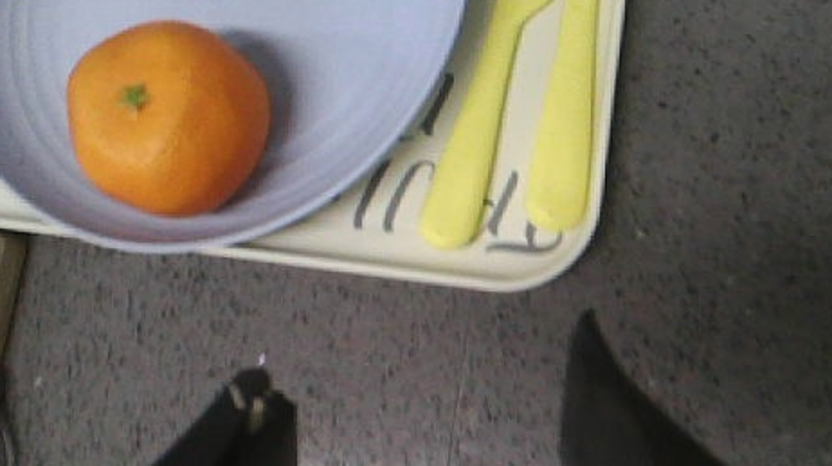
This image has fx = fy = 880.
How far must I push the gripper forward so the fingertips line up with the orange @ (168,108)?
approximately 194 millimeters
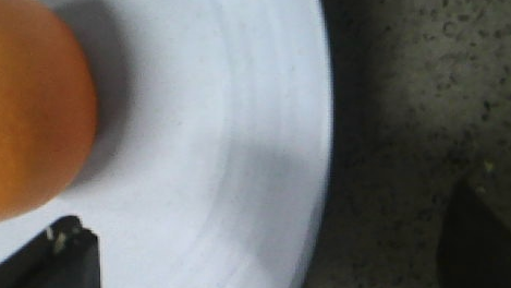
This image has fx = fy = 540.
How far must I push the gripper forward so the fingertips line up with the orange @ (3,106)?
approximately 33 millimeters
